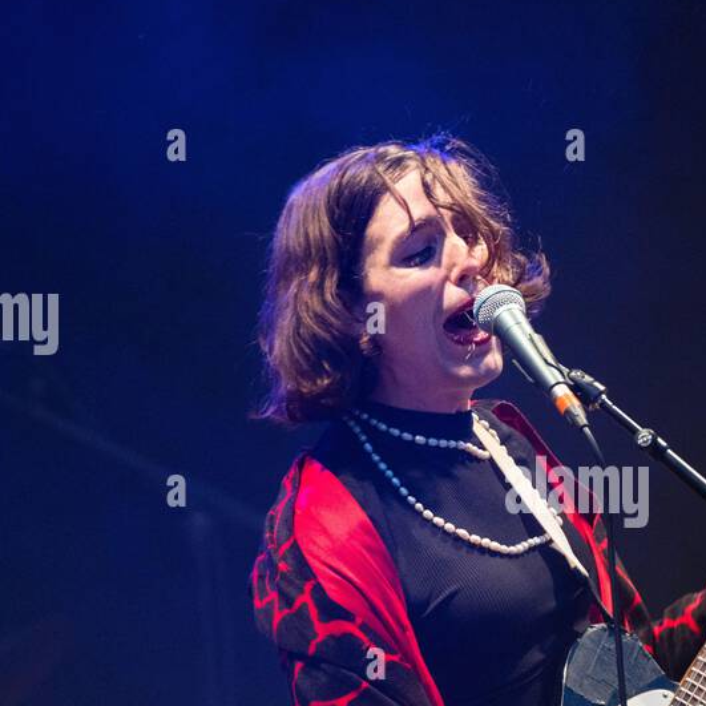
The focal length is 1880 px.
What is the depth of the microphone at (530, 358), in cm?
263.5
